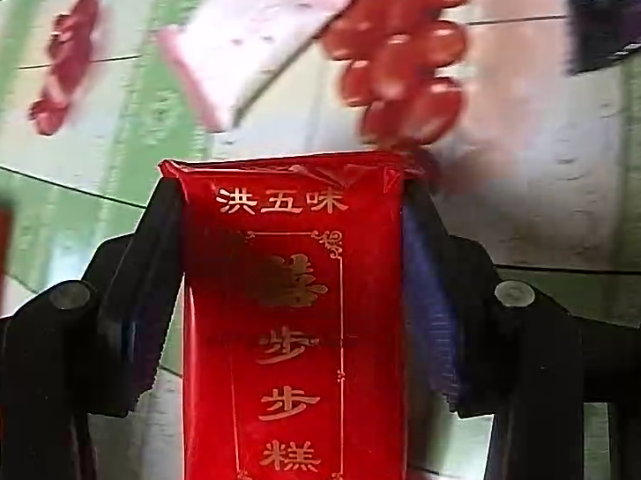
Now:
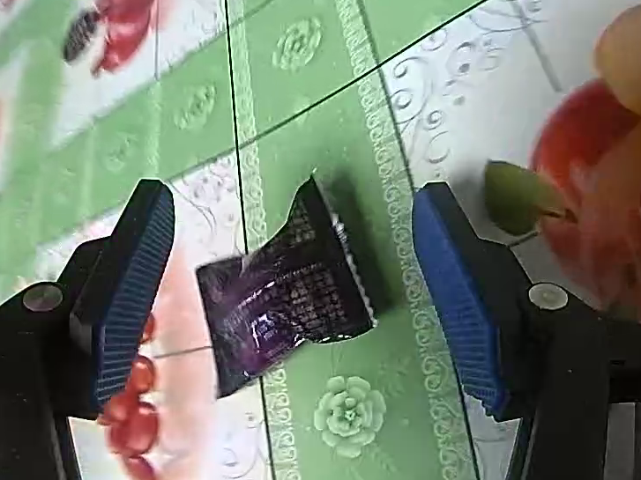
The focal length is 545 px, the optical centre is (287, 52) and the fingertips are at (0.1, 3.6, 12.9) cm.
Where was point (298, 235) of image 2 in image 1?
out of view
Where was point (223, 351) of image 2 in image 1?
[592, 18]
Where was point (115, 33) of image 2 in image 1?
out of view
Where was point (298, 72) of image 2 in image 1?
out of view
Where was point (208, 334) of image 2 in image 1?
[565, 1]
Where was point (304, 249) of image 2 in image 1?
out of view
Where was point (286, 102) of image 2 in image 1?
out of view
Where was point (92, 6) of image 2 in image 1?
out of view
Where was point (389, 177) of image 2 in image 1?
out of view
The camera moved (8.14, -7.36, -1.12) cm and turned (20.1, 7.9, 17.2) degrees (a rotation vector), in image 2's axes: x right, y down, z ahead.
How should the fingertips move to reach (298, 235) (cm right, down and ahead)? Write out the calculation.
Same point in image 1: out of view, so can't triangulate
Depth by eye ≈ 13.9 cm
Right of the camera ≈ 0.3 cm
Down from the camera ≈ 4.9 cm
From the fingertips = (right, down, depth) - fingertips = (0.3, 4.9, 13.9) - (0.1, 3.6, 12.9) = (0.2, 1.3, 1.0) cm
Between the fingers? maybe
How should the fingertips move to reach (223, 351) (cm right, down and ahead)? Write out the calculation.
Same point in image 1: (592, 18)
Lens distortion: too large to triangulate
Depth by eye ≈ 14.3 cm
Right of the camera ≈ -1.9 cm
Down from the camera ≈ 8.9 cm
From the fingertips = (right, down, depth) - fingertips = (-1.9, 8.9, 14.3) - (0.1, 3.6, 12.9) = (-2.0, 5.3, 1.4) cm
Between the fingers? no
